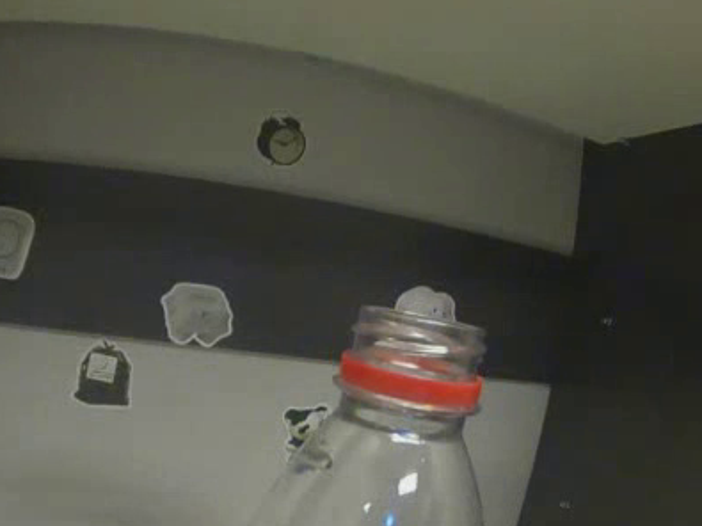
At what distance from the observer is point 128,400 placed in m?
0.324

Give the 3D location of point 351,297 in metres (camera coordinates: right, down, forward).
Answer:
(0.000, 0.026, 0.376)

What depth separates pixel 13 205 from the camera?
30.6 centimetres

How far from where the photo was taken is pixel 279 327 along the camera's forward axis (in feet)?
1.178

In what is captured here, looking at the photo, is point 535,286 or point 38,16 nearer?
point 38,16

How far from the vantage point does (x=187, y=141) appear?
345mm

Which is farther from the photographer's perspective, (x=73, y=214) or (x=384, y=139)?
(x=384, y=139)

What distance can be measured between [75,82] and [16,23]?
77mm

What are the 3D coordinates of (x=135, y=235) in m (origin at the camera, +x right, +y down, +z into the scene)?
(-0.131, -0.023, 0.332)

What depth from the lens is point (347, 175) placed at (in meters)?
0.380

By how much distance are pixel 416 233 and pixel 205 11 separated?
0.220m

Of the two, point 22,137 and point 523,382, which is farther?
point 523,382

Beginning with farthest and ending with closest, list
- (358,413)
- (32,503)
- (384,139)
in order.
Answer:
(384,139), (32,503), (358,413)

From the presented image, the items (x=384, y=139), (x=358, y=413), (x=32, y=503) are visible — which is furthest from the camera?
(x=384, y=139)

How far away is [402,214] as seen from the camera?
1.285 feet

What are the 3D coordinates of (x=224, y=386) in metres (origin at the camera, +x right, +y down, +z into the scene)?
(-0.080, 0.088, 0.345)

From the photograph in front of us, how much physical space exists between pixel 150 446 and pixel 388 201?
0.798 ft

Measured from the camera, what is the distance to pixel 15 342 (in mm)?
302

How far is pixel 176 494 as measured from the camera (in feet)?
1.086

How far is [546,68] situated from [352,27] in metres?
0.122

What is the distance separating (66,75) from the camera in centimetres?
32.0

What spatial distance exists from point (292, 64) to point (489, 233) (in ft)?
0.650

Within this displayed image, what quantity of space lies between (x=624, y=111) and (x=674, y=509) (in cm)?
30.3
